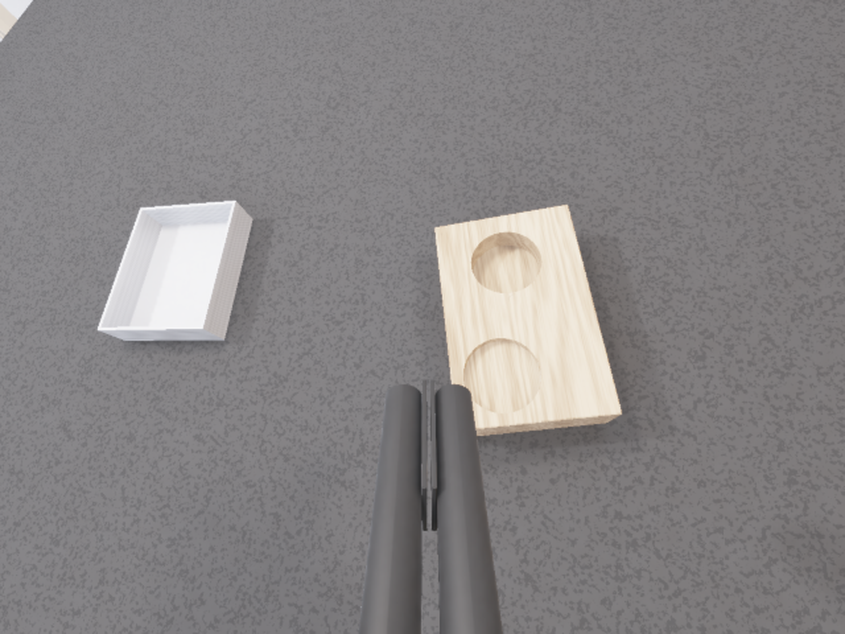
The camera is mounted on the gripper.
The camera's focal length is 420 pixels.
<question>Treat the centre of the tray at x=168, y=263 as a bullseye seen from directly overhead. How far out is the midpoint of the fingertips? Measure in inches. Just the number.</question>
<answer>8.7</answer>
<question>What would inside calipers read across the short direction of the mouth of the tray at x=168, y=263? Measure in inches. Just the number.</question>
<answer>2.8</answer>
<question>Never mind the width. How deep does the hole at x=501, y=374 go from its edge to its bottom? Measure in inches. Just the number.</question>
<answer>0.2</answer>
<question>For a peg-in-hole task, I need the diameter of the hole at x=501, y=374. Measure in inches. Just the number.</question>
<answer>1.4</answer>
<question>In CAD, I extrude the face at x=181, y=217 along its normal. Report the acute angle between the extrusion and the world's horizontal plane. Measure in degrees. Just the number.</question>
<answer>1</answer>
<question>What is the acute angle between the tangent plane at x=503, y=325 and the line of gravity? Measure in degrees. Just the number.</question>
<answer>90</answer>
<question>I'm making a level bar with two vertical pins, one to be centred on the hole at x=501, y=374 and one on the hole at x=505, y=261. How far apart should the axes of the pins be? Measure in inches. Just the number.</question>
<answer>2.4</answer>
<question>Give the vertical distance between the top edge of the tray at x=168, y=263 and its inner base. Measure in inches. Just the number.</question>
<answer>0.8</answer>
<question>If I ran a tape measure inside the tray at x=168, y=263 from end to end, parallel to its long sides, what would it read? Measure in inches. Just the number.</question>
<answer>3.5</answer>
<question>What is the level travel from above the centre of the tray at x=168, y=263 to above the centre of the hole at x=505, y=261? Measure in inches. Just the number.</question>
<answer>8.5</answer>
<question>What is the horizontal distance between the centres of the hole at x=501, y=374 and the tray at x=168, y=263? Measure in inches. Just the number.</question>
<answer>8.8</answer>
